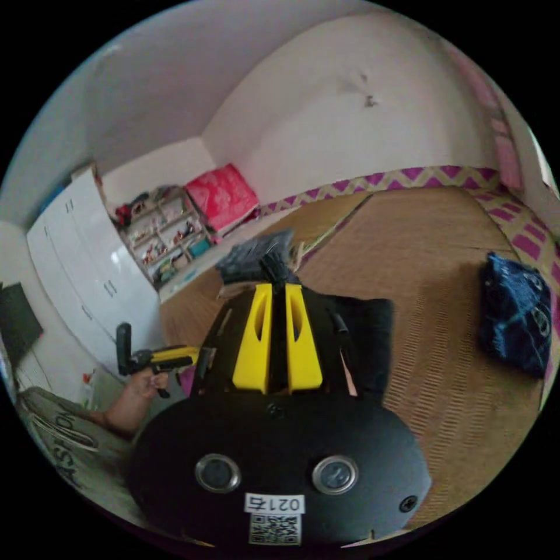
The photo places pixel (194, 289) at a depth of 3.6 feet.
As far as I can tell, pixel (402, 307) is 1.1 feet from the camera.
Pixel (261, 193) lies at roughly 7.9 feet from the camera.
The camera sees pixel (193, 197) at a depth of 6.9 feet.
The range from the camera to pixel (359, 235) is 2.4 feet.
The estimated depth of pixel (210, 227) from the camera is 7.7 feet.
